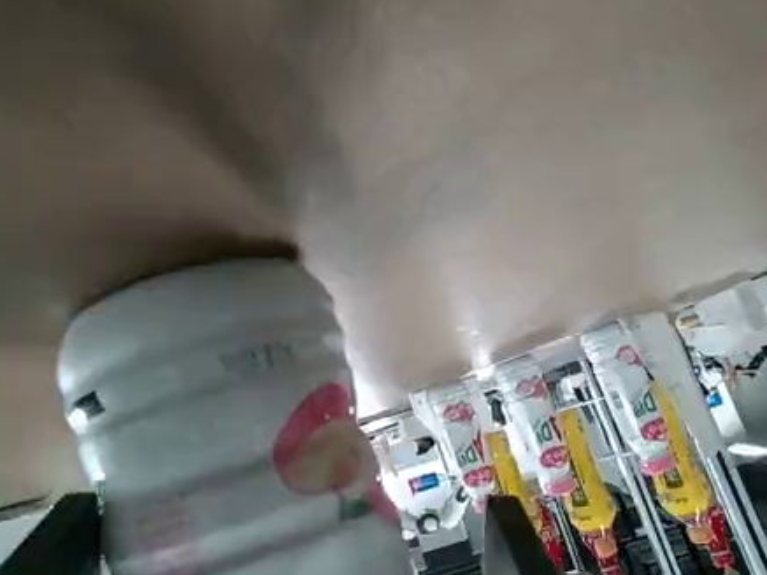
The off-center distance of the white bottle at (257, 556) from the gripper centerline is 0.4 cm to the left.
